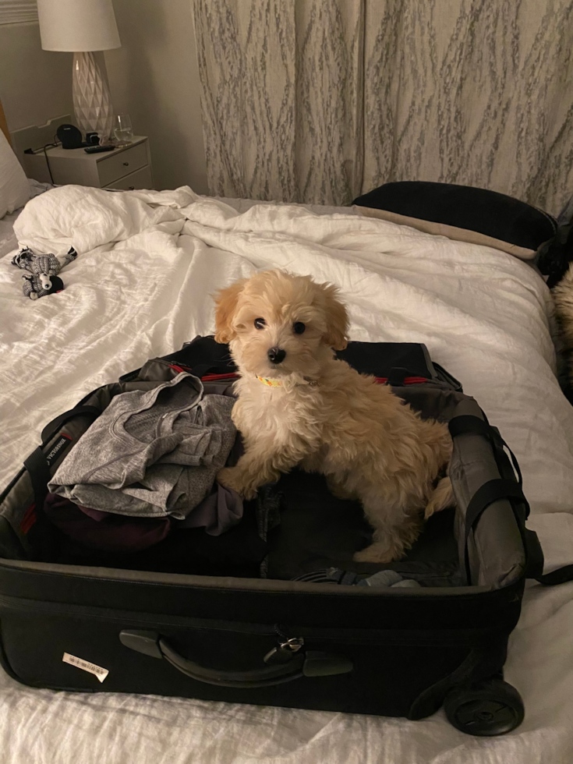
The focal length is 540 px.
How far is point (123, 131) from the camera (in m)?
3.148
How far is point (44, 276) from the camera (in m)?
1.791
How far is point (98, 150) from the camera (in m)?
2.936
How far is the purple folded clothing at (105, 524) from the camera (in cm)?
97.7
